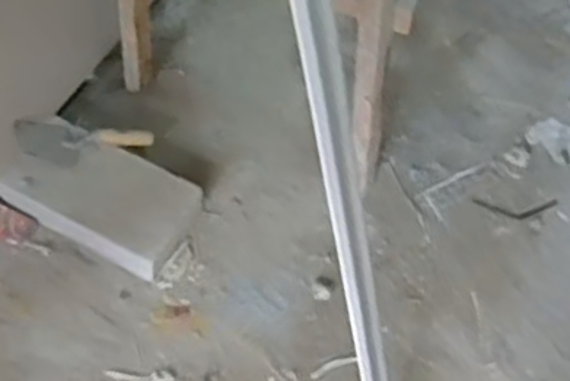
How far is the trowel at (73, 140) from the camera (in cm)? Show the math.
Endpoints: (14, 125), (151, 145)
Physical span ≈ 27.9 cm
Apparent span = √((151 - 14)² + (145 - 125)²) = 138 px
Focal length ≈ 850 px
Depth = focal length × physical span / apparent span = 850 × 27.9 / 138 = 171.8 cm
